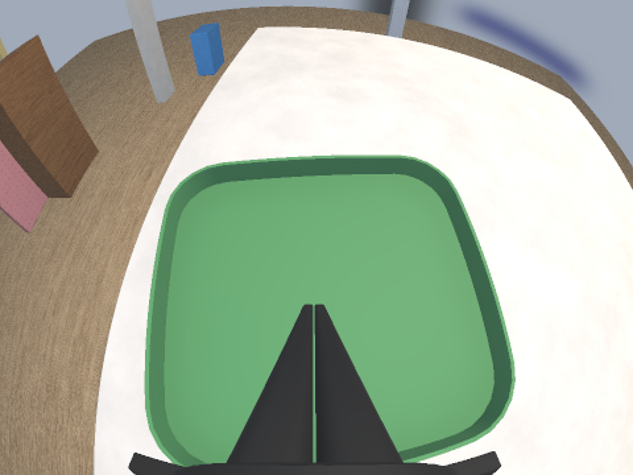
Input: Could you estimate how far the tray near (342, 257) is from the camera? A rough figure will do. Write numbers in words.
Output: Twenty centimetres.
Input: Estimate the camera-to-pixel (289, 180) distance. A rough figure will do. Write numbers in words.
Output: Twenty-three centimetres.
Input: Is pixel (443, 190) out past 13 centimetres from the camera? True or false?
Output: True.
